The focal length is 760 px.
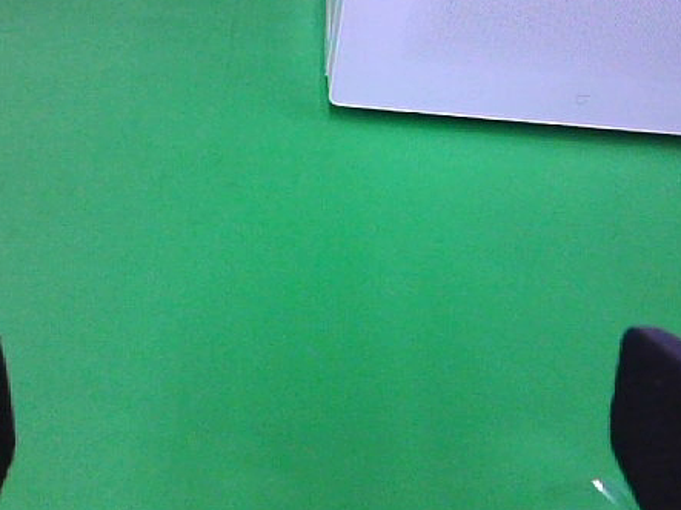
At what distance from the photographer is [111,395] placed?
38.4 cm

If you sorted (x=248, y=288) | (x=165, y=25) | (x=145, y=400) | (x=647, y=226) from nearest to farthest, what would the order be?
(x=145, y=400), (x=248, y=288), (x=647, y=226), (x=165, y=25)

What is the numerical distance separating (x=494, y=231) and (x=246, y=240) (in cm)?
15.1

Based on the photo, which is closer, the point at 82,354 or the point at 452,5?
the point at 82,354

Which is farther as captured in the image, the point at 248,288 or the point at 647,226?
the point at 647,226

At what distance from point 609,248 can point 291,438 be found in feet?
0.74

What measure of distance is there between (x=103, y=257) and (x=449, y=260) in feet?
0.66

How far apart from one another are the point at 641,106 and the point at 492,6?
0.438 feet

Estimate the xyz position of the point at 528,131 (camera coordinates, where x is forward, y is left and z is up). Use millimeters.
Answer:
(524, -130, 86)

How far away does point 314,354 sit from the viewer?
16.04 inches

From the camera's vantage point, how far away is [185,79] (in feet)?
1.74

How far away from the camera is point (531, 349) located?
42.0cm

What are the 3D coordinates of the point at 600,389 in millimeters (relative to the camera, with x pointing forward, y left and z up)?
(410, -135, -69)

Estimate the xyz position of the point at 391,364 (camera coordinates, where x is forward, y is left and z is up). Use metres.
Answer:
(0.408, -0.027, -0.057)

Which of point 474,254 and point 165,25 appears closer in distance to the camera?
point 474,254

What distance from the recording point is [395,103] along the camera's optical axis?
503mm

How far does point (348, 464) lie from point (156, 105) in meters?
0.28

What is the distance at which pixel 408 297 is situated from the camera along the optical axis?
0.43 metres

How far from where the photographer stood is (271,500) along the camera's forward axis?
0.36 m

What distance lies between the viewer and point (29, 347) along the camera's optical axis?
395 mm

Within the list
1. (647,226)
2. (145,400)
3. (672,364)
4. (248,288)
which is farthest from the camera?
(647,226)

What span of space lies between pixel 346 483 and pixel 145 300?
0.15m

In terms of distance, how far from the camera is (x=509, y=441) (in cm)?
38.8
